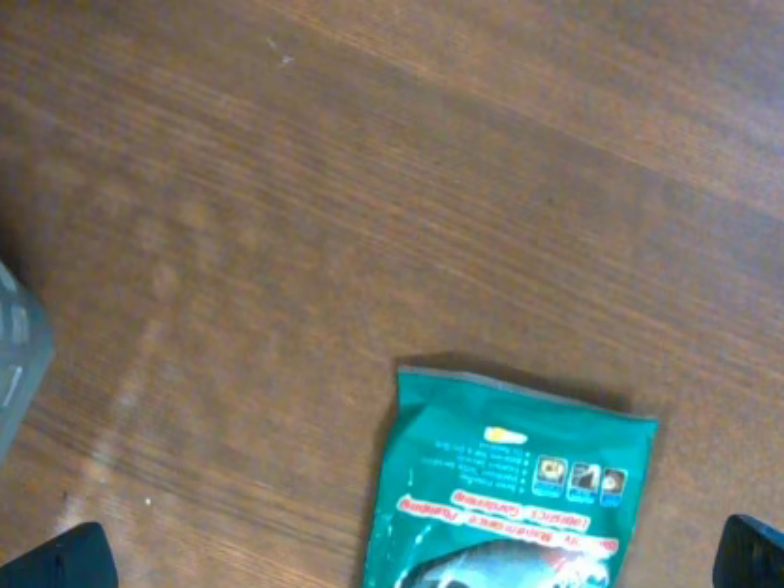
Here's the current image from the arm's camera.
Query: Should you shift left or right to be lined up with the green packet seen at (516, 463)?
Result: Looks like right.
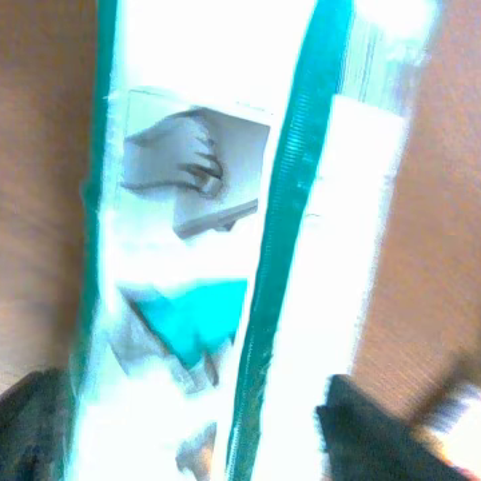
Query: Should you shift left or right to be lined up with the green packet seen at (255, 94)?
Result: Looks like right.
